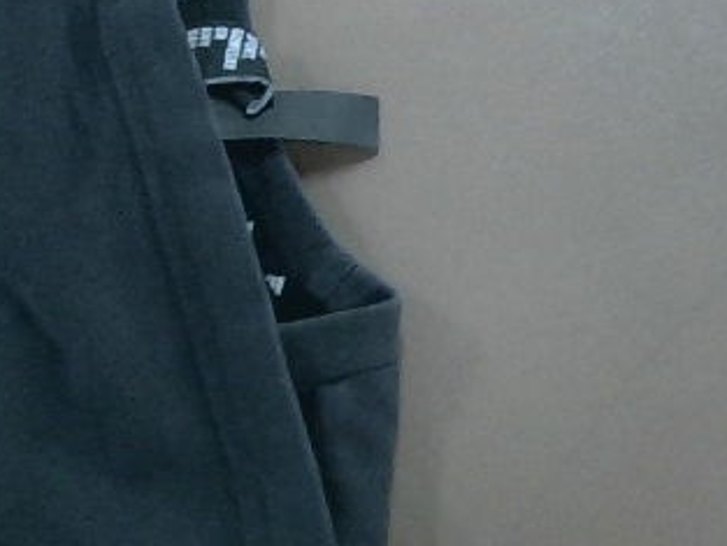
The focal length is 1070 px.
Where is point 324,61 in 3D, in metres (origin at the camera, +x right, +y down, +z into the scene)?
(-0.011, -0.059, 0.299)

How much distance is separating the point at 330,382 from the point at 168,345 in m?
0.042

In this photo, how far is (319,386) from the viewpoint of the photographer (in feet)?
0.875

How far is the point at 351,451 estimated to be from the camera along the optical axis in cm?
26.3

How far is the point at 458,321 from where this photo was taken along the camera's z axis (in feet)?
0.893

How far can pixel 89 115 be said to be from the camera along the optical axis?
0.288 m

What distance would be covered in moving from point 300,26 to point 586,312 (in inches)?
4.52

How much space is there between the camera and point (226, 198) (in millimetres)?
279

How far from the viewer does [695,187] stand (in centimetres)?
26.9

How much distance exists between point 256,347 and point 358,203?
48 mm

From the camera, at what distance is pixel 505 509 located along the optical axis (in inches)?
10.12

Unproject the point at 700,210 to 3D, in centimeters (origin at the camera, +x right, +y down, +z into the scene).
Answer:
(8.5, -1.6, 26.7)

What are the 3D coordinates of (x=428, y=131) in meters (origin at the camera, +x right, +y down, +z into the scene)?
(0.018, -0.038, 0.288)

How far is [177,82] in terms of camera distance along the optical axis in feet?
0.938

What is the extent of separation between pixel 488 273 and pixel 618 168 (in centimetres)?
4.3

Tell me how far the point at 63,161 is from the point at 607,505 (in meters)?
0.162

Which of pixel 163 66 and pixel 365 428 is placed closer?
pixel 365 428

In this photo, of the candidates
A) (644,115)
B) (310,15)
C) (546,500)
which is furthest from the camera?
(310,15)

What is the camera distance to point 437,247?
0.279 meters

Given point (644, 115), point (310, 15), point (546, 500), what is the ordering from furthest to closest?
point (310, 15), point (644, 115), point (546, 500)

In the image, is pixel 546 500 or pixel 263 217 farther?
pixel 263 217

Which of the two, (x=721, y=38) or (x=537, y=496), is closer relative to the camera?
(x=537, y=496)

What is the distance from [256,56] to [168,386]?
0.091 m
